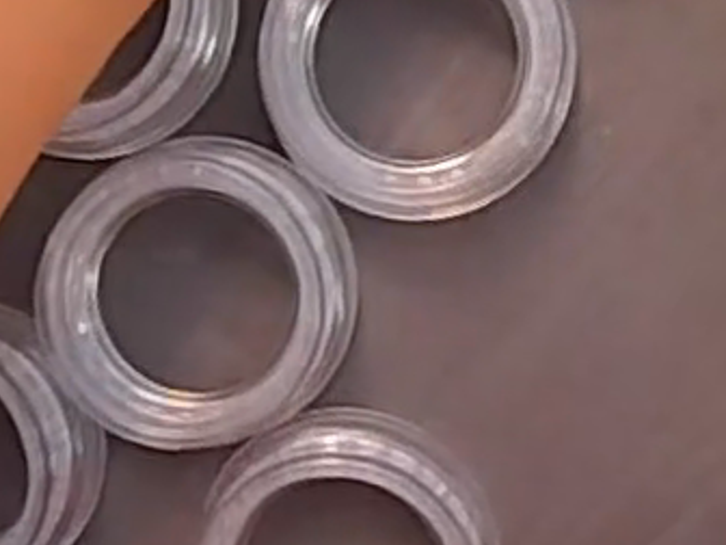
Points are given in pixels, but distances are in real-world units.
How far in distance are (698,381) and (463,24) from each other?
0.309 ft

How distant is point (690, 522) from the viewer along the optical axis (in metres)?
0.326

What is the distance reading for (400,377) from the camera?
32.8 centimetres

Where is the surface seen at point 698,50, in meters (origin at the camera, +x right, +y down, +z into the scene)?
(0.072, -0.048, 0.317)

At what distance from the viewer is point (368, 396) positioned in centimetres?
32.8

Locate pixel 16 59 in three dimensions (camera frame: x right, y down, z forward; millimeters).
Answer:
(-59, -36, 239)

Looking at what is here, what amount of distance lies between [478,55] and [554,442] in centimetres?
8.8

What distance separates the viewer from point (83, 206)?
30.1 centimetres

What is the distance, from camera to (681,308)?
32.4cm

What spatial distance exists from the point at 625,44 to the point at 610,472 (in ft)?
0.312

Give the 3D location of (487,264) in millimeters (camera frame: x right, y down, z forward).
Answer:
(28, -2, 327)

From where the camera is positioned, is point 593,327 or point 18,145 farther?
point 593,327

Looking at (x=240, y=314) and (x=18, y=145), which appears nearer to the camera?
(x=18, y=145)

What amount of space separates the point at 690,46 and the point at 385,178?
0.073 meters

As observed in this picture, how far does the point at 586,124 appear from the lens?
1.053ft

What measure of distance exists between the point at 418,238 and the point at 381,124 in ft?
0.089

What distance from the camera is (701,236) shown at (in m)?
0.322

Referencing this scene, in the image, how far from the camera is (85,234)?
30.3cm

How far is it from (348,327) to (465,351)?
0.027 meters

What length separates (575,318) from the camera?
327mm

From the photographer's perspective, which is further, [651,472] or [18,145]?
[651,472]
